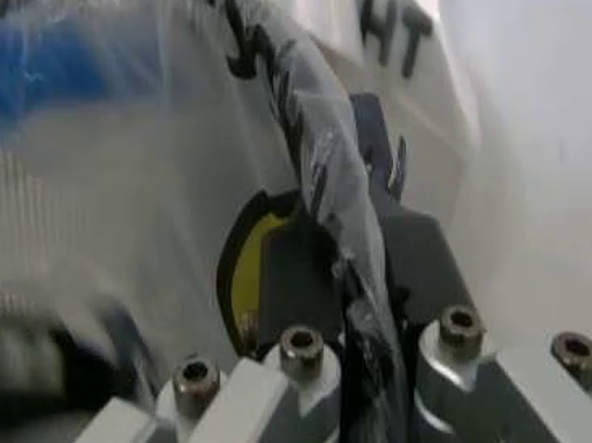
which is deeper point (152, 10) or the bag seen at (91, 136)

The bag seen at (91, 136)

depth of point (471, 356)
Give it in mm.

86mm

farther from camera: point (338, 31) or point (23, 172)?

Point (338, 31)

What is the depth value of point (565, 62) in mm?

326mm

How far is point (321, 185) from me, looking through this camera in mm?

107mm

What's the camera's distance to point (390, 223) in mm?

111mm

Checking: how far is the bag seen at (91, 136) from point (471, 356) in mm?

139mm

